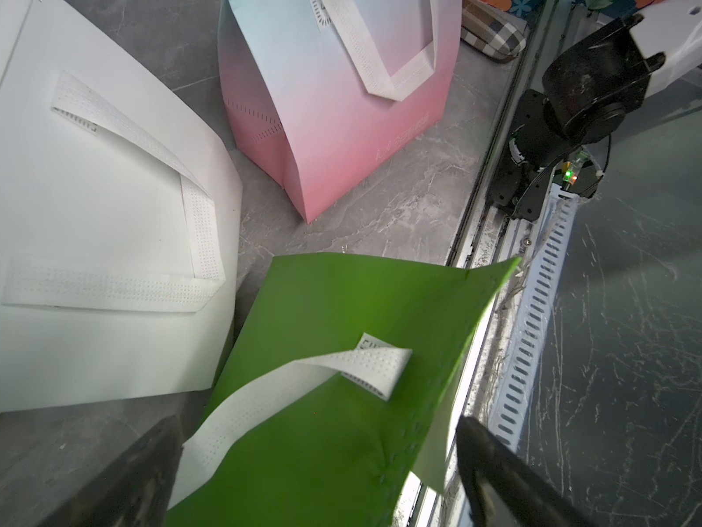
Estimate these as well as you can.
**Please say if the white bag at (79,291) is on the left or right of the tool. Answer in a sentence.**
To reach the white bag at (79,291), the hand has to go left.

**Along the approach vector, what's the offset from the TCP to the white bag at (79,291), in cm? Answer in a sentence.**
The gripper's remaining advance to be level with the white bag at (79,291) is 9.1 centimetres.

